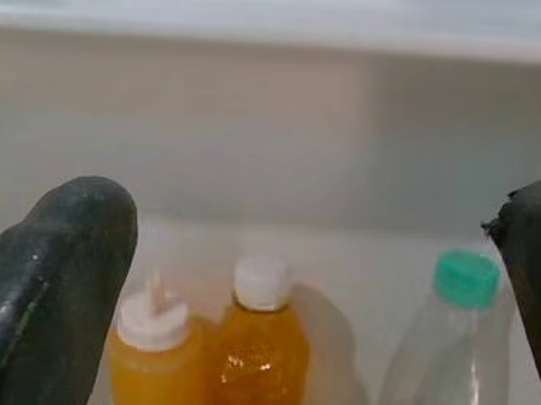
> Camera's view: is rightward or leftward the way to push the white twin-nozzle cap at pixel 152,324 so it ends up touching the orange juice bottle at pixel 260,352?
rightward
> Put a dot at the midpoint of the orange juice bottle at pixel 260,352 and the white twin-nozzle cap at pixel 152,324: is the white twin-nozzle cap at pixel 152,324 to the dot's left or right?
left
